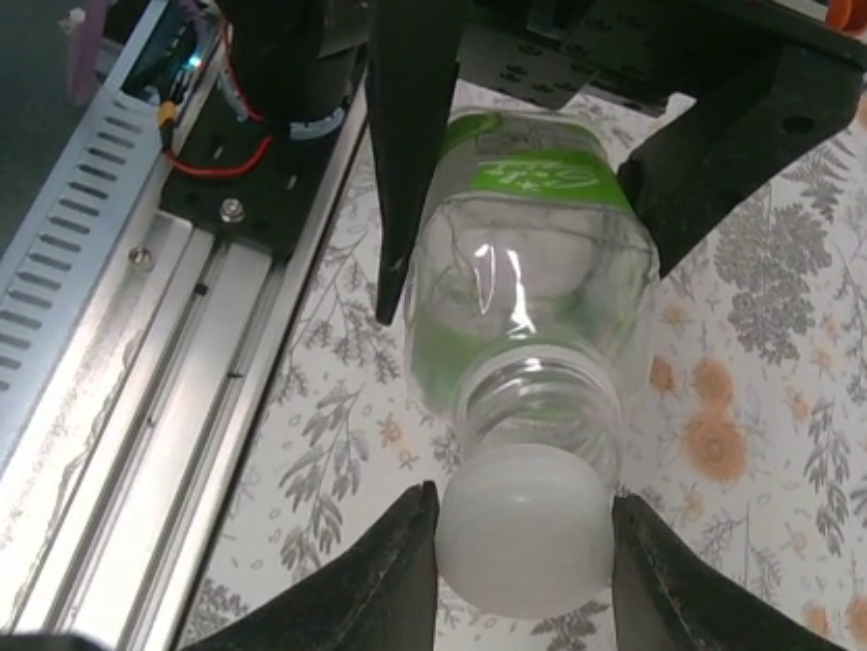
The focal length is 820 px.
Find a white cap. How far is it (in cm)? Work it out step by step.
Position in the image: (525, 544)
Edge pixels: (524, 444), (524, 616)
Span in the image = 616 - 444 = 172 px
Actual span ~ 3.1 cm
Distance from the camera = focal length * actual span / span in the image = 820 * 3.1 / 172 = 14.8 cm
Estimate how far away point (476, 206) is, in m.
0.191
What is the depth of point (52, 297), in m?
0.381
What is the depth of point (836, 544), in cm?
51.1
